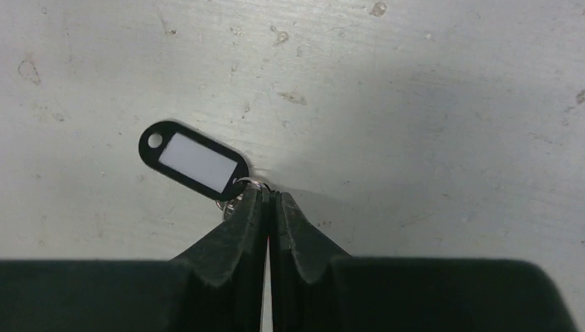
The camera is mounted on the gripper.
**Using depth, how far is pixel (435, 134) from pixel (470, 132), in metres? Number only.**
0.012

**Using depth, how far is pixel (584, 193) from pixel (228, 29), in metres? Number only.**
0.148

**Using depth, how far is pixel (480, 60) from pixel (340, 143), in metres? Number only.**
0.058

**depth from camera for pixel (480, 60)
Measure in metres. Number only.**
0.133

**How far from the camera would you say pixel (584, 193) is, in metres? Number only.**
0.141

**How far does pixel (435, 134) lie from the point of view of this shot, in metres? Number only.**
0.142

**Tell me the distance from the viewpoint to pixel (228, 29). Measure in metres. Number only.**
0.142

